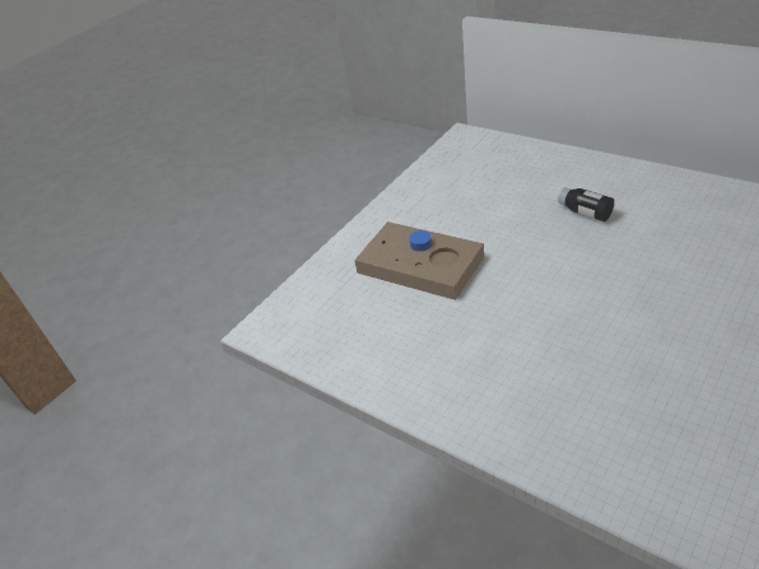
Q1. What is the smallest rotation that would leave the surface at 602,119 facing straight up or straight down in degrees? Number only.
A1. 90

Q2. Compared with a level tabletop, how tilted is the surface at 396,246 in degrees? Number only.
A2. 0

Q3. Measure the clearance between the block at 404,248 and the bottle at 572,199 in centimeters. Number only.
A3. 17.9

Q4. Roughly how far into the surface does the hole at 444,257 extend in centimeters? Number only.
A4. 0.9

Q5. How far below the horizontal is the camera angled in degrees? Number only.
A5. 41

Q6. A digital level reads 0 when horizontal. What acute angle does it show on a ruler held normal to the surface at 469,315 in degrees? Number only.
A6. 90

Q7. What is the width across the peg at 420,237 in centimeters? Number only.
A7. 3.7

